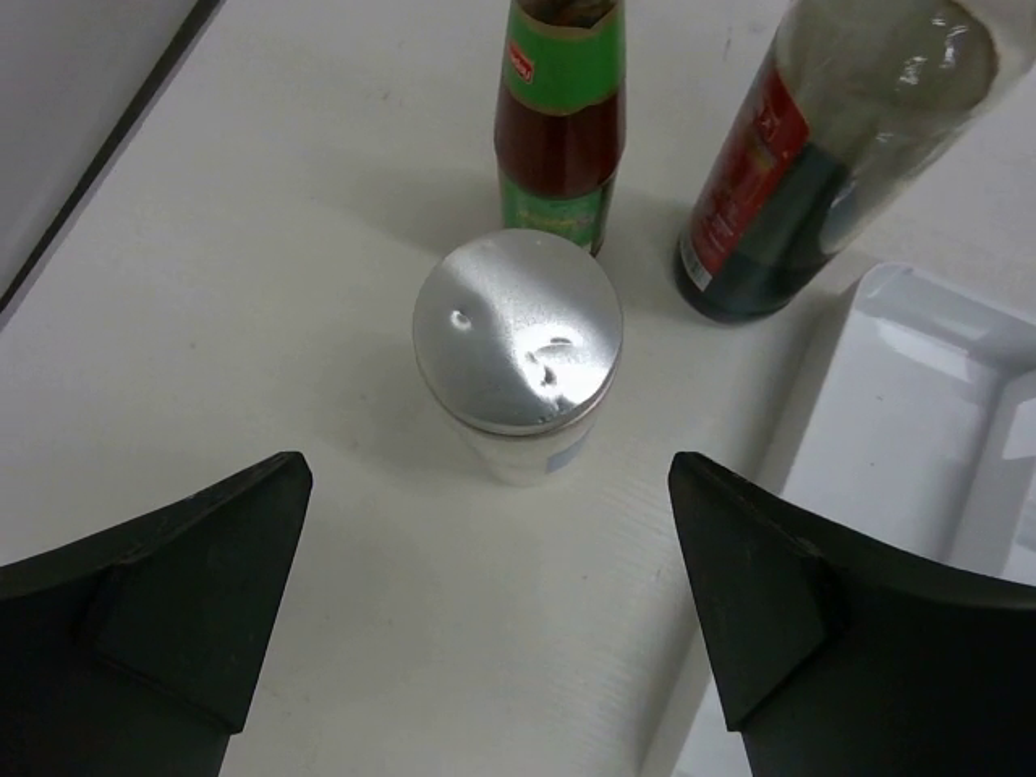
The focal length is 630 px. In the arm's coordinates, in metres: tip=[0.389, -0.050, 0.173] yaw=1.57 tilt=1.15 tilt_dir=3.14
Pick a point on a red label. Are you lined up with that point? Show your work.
Red label: pixel (768, 138)
Where the gripper would land, going straight down: (496, 520)
Gap right in the image ≈ 0.089 m
Gap up in the image ≈ 0.109 m
Image right, in the arm's axes = (cos(yaw), sin(yaw)) = (cos(1.57), sin(1.57)) = (0.001, 1.000)
Image up, in the arm's axes = (-sin(yaw), cos(yaw)) = (-1.000, 0.001)
Move = gap right × image right + gap up × image up = 0.089 × (0.001, 1.000) + 0.109 × (-1.000, 0.001) = (-0.109, 0.089) m
Target = tip + move = (0.389, -0.050) + (-0.109, 0.089) = (0.280, 0.039) m
Distance to move = √((-0.109)² + 0.089²) = 0.141 m
Lined up (within 0.02 m)? 0.141 ≥ 0.02, so no
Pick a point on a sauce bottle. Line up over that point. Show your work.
Sauce bottle: pixel (562, 84)
Where the gripper would land, going straight down: (496, 520)
Gap right in the image ≈ 0.023 m
Gap up in the image ≈ 0.125 m
Image right, in the arm's axes = (cos(yaw), sin(yaw)) = (cos(1.57), sin(1.57)) = (0.001, 1.000)
Image up, in the arm's axes = (-sin(yaw), cos(yaw)) = (-1.000, 0.001)
Move = gap right × image right + gap up × image up = 0.023 × (0.001, 1.000) + 0.125 × (-1.000, 0.001) = (-0.125, 0.023) m
Target = tip + move = (0.389, -0.050) + (-0.125, 0.023) = (0.264, -0.027) m
Distance to move = √((-0.125)² + 0.023²) = 0.127 m
Lined up already (within 0.02 m)? 0.127 ≥ 0.02, so no
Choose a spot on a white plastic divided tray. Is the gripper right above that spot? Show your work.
White plastic divided tray: pixel (904, 441)
Where the gripper would land, going straight down: (496, 520)
Gap right in the image ≈ 0.199 m
Gap up in the image ≈ 0.036 m
Image right, in the arm's axes = (cos(yaw), sin(yaw)) = (cos(1.57), sin(1.57)) = (0.001, 1.000)
Image up, in the arm's axes = (-sin(yaw), cos(yaw)) = (-1.000, 0.001)
Move = gap right × image right + gap up × image up = 0.199 × (0.001, 1.000) + 0.036 × (-1.000, 0.001) = (-0.036, 0.199) m
Target = tip + move = (0.389, -0.050) + (-0.036, 0.199) = (0.353, 0.149) m
Distance to move = √((-0.036)² + 0.199²) = 0.202 m
Lined up (within 0.02 m)? 0.202 ≥ 0.02, so no
